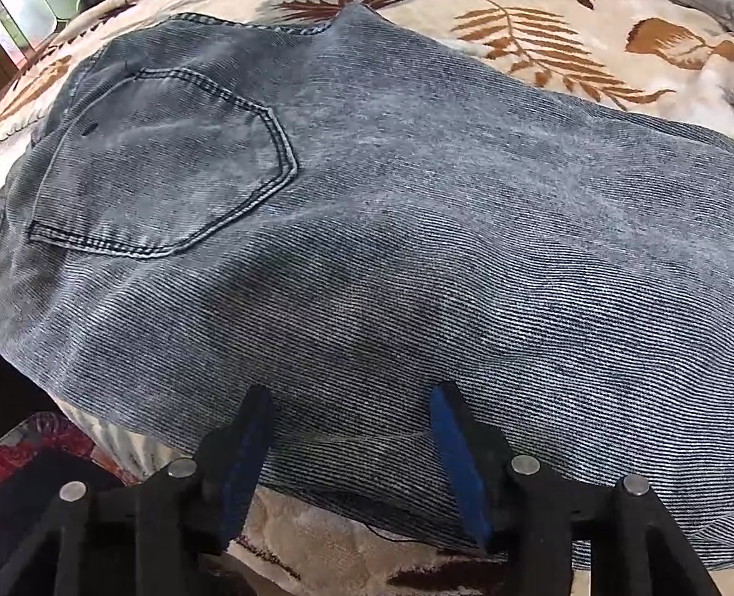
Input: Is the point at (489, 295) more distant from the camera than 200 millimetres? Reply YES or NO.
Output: NO.
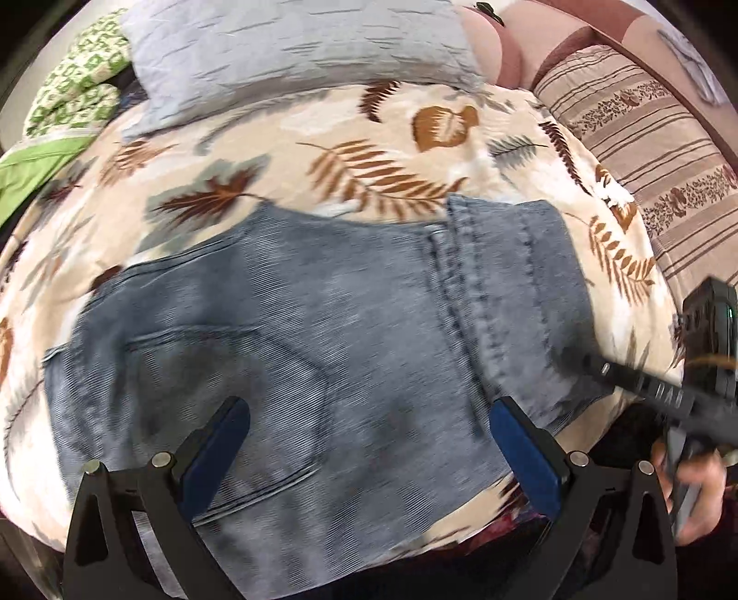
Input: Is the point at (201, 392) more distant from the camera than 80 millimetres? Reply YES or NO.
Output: YES.
